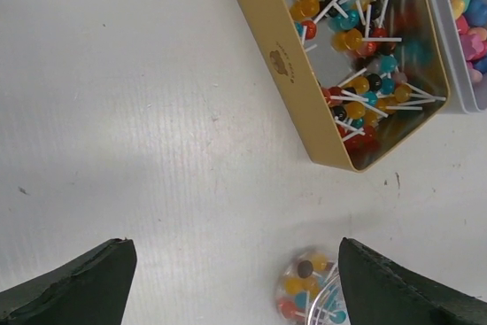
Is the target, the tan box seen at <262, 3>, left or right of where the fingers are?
right
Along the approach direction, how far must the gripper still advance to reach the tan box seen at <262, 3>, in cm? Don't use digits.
seventeen centimetres
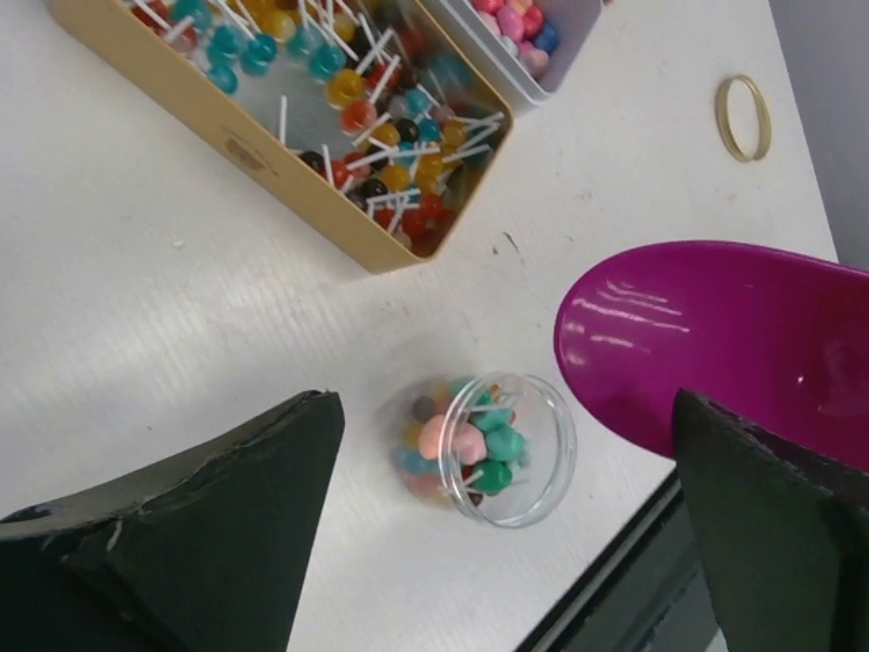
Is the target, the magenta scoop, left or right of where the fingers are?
right
